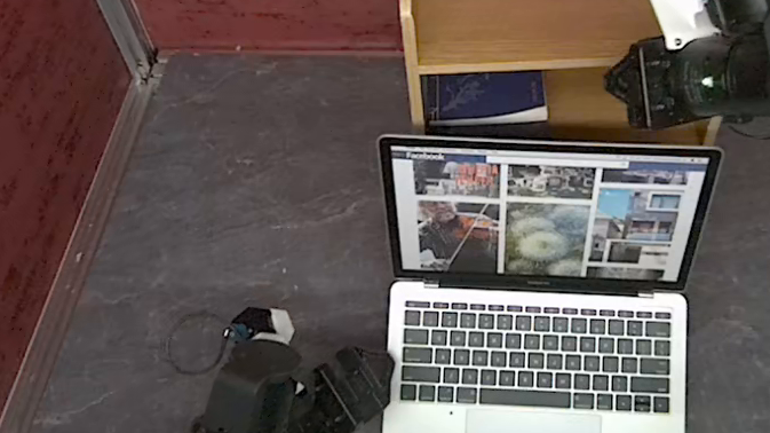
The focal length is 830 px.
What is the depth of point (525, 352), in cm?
84.8
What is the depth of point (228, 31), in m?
1.239
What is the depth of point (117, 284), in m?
0.998
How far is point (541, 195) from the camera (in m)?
0.760
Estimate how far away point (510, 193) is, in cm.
76.0
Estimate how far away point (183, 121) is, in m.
1.163
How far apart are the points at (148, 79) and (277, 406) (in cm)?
75.0
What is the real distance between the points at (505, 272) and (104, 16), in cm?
72.3
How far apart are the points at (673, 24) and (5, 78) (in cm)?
76.8
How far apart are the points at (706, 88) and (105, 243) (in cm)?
80.5
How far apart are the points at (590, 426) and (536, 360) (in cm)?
8.6
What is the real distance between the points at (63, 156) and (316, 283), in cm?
38.0
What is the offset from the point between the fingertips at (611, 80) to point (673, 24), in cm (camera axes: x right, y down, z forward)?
3.2, -3.5, -9.8
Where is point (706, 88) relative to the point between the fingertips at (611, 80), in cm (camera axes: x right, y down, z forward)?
4.9, 1.4, -13.0
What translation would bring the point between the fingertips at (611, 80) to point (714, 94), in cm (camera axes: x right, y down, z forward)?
5.3, 1.8, -13.4
